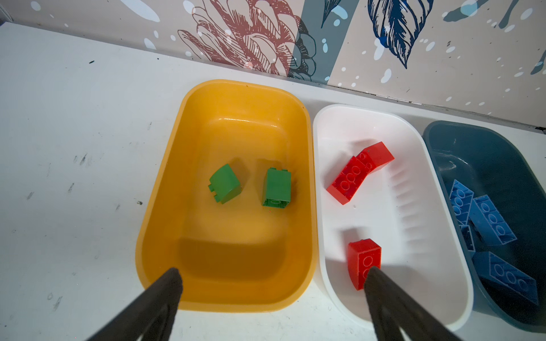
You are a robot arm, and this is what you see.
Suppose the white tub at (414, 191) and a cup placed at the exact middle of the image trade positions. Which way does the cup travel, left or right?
right
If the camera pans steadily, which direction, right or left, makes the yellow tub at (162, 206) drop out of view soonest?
right
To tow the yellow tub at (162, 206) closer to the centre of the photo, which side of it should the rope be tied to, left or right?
right
